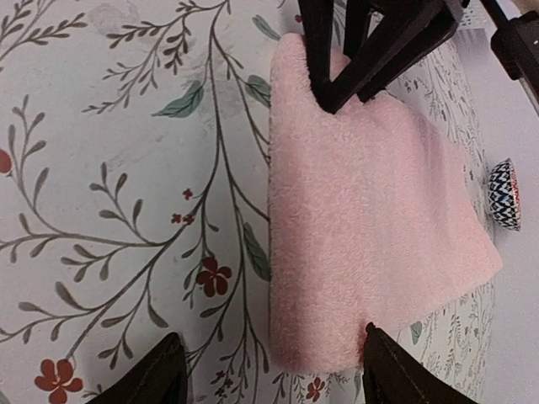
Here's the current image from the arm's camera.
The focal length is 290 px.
How long is a straight line from the fingertips to the pink towel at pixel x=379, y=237? Answer: About 3.3in
